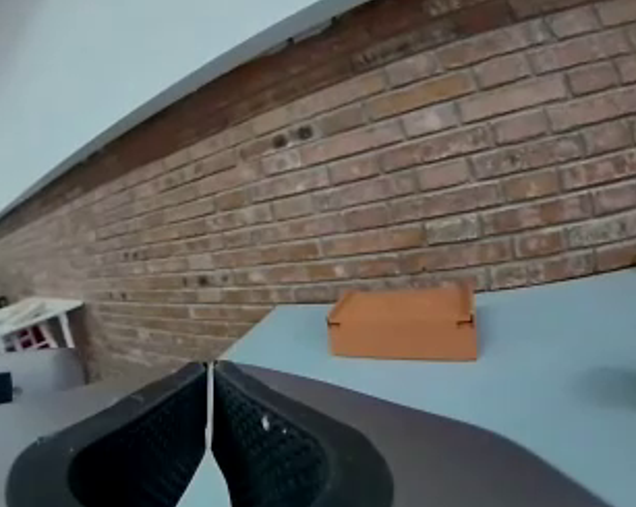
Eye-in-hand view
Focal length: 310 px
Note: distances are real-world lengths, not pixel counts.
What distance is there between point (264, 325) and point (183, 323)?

0.466 m

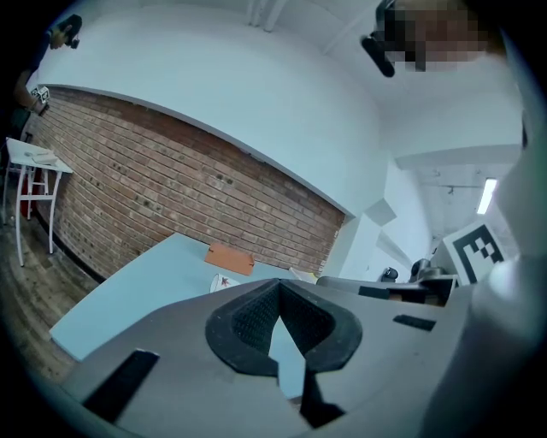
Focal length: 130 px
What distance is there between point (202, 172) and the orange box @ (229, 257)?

0.554 m

